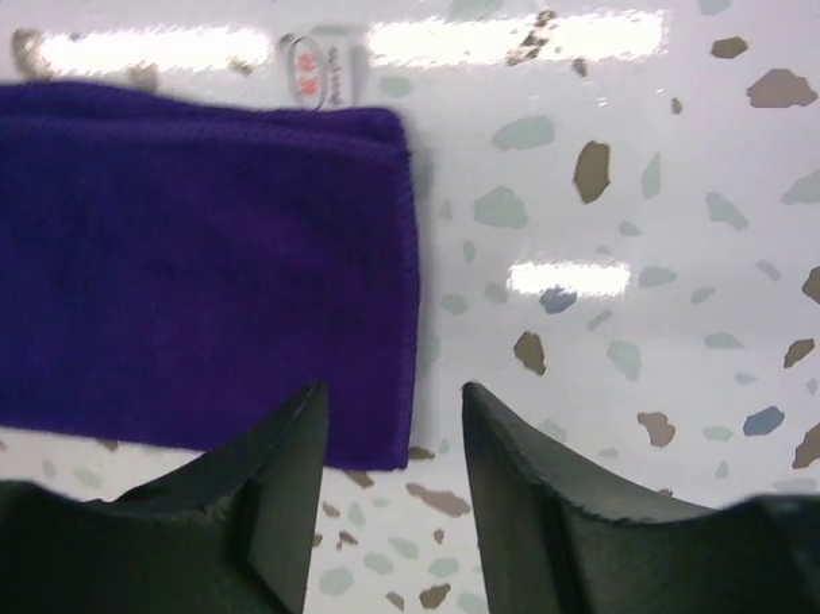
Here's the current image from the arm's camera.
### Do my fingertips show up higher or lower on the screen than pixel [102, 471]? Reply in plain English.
In the frame, the fingertips appear higher than pixel [102, 471].

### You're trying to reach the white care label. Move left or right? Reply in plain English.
Left, I think.

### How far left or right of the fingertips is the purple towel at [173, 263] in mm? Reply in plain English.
Best guess: 87 millimetres to the left.

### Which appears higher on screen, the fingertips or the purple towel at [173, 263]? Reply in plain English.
In the picture, the purple towel at [173, 263] appears higher than the fingertips.

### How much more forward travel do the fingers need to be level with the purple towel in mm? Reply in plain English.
I'd say 71 millimetres.

